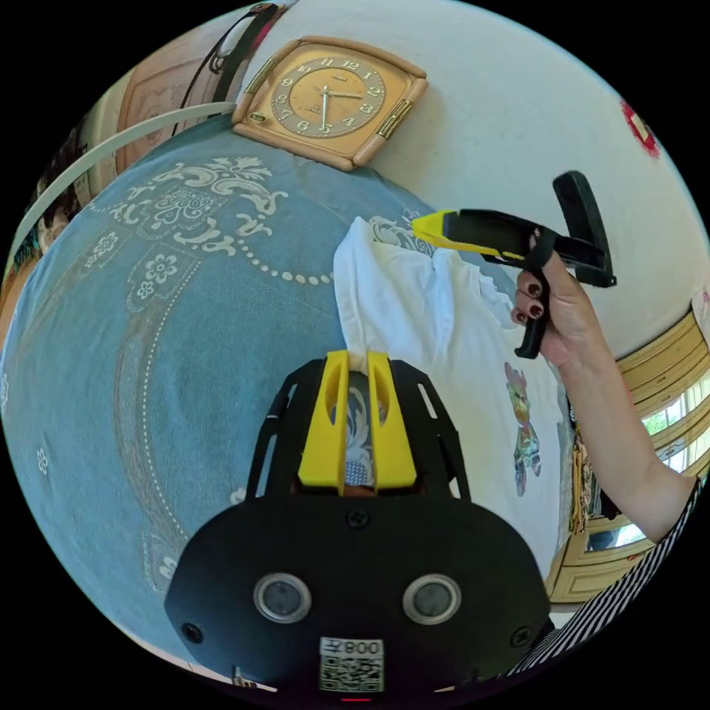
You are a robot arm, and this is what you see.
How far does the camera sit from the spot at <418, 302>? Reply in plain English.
Depth: 27.6 cm.

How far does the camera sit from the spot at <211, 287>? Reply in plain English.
Depth: 15.9 cm.

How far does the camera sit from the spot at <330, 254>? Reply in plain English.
Depth: 24.1 cm.

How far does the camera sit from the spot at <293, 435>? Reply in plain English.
Depth: 7.4 cm.

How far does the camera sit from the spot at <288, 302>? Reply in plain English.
Depth: 19.1 cm.

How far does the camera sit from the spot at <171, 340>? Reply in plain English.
Depth: 12.9 cm.

